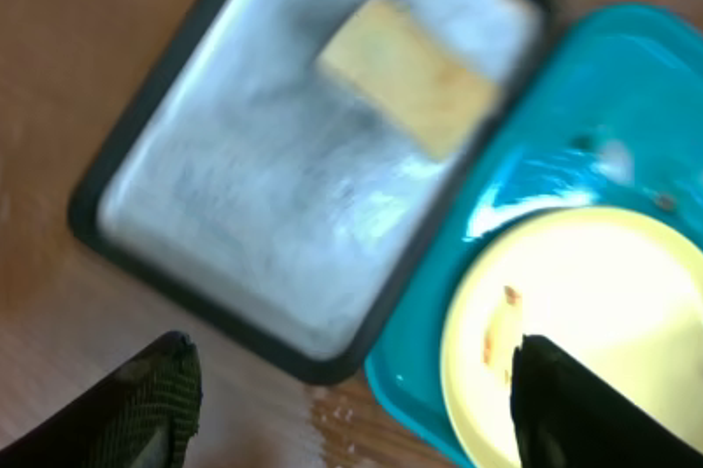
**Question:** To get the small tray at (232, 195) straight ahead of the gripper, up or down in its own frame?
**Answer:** down

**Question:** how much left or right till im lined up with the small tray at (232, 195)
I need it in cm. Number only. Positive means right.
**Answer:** -7.4

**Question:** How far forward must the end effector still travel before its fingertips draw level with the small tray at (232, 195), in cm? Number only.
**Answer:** 22.7

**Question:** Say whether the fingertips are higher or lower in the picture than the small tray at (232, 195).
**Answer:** lower

